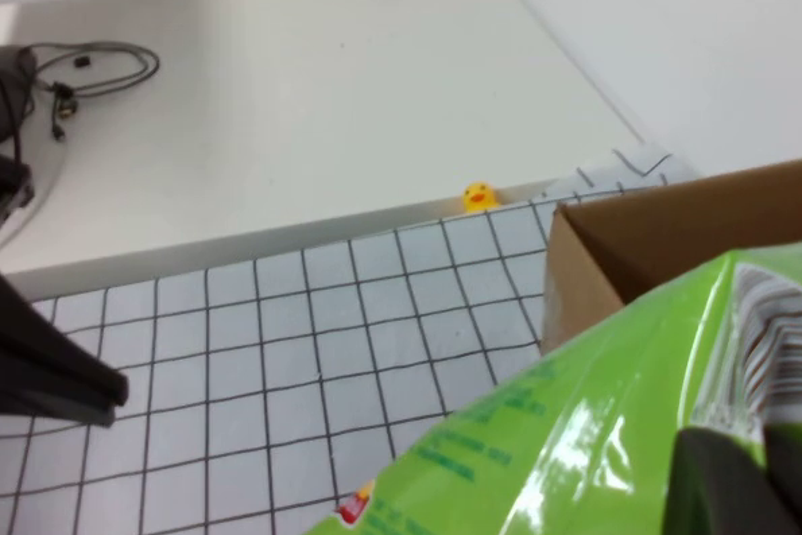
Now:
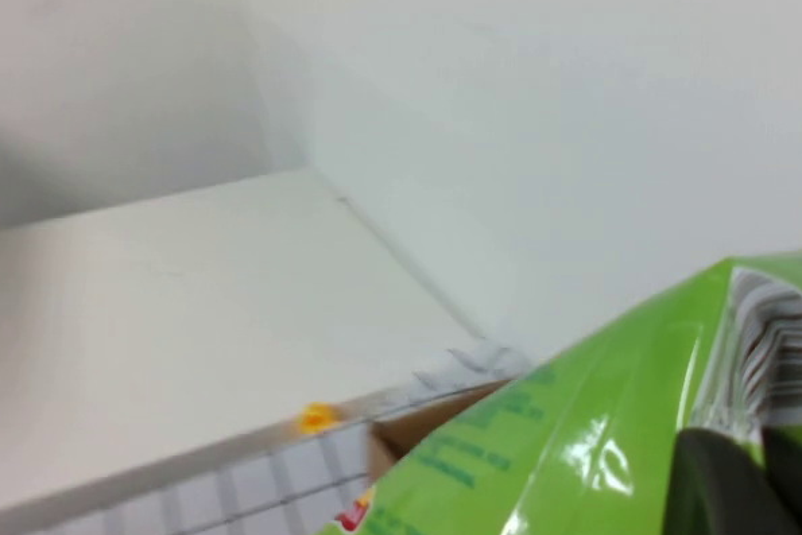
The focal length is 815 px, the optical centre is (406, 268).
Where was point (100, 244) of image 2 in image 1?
[271, 8]
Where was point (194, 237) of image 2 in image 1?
[361, 10]
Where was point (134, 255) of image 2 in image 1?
[303, 22]
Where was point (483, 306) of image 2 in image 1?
[655, 109]
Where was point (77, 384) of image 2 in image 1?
[259, 141]
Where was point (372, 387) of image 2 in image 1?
[534, 177]
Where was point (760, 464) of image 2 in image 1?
on the gripper
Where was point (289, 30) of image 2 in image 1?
out of view
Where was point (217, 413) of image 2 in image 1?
[387, 183]
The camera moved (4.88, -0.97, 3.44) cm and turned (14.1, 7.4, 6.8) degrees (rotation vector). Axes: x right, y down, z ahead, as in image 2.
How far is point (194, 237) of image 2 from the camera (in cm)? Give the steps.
In image 1: (361, 10)
Lens distortion: small
Corrected for the turn = (361, 10) rotated by (-14.1, -7.4, -6.8) degrees = (240, 229)
Parallax in x = 240 - 194 = 46 px
Pixels from centre = 240 - 406 = -166 px
Depth = (focal length * move right - pixels from centre * move ahead) / parallax = (815 * 4.88 - (-166) * 3.44) / 46 = (3977.2 - (-571.04)) / 46 = 4548.24 / 46 = 98.9 cm
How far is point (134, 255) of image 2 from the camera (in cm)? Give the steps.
In image 1: (303, 22)
Lens distortion: small
Corrected for the turn = (303, 22) rotated by (-14.1, -7.4, -6.8) degrees = (183, 246)
Parallax in x = 183 - 134 = 49 px
Pixels from centre = 183 - 406 = -223 px
Depth = (focal length * move right - pixels from centre * move ahead) / parallax = (815 * 4.88 - (-223) * 3.44) / 49 = (3977.2 - (-767.12)) / 49 = 4744.32 / 49 = 96.8 cm
